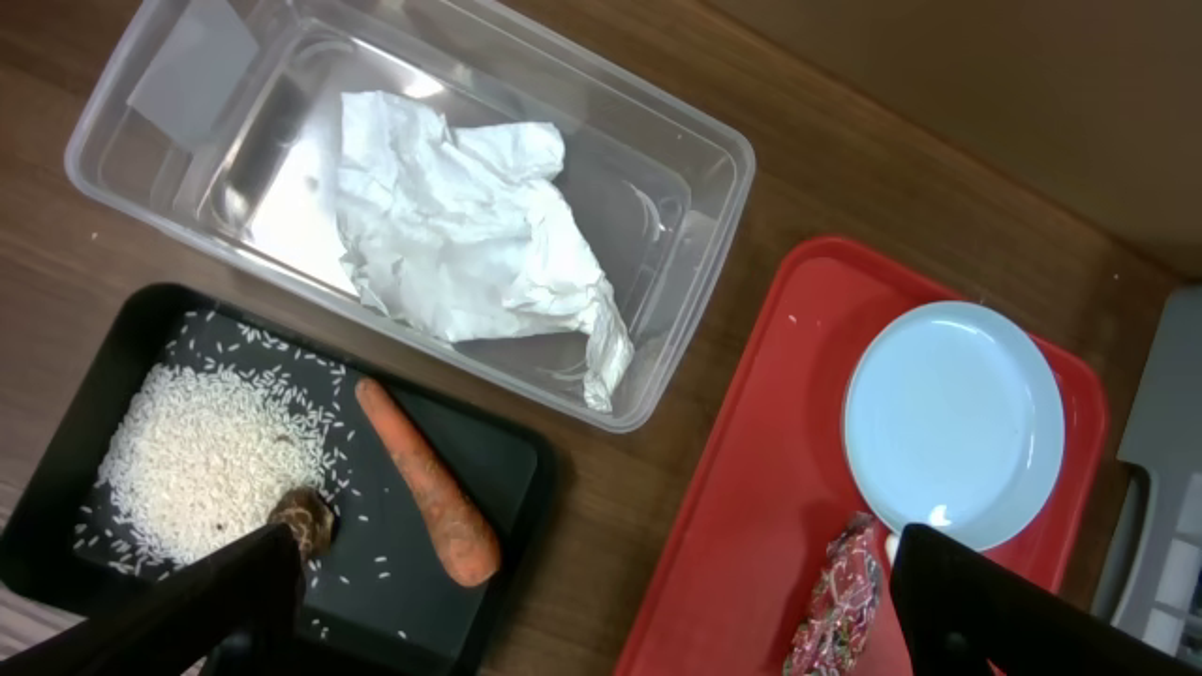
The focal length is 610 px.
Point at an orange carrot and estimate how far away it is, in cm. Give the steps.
Position in the image: (461, 532)
Edges: (390, 396), (484, 580)
Size in pixels = √((484 − 390)² + (580 − 396)²) = 207 px
Physical size ≈ 12.9 cm
Distance from the camera = focal length × physical size / size in pixels = 610 × 12.9 / 207 = 38.0 cm
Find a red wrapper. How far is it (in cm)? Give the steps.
Position in the image: (832, 631)
Edges: (813, 590), (873, 613)
Size in pixels = √((873 − 813)² + (613 − 590)²) = 64 px
Physical size ≈ 4.8 cm
Distance from the camera = focal length × physical size / size in pixels = 610 × 4.8 / 64 = 45.8 cm
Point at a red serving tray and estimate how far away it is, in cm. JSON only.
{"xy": [774, 498], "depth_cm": 44.0}
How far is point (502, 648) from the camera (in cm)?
40.3
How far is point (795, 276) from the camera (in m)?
0.46
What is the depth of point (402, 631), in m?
0.39
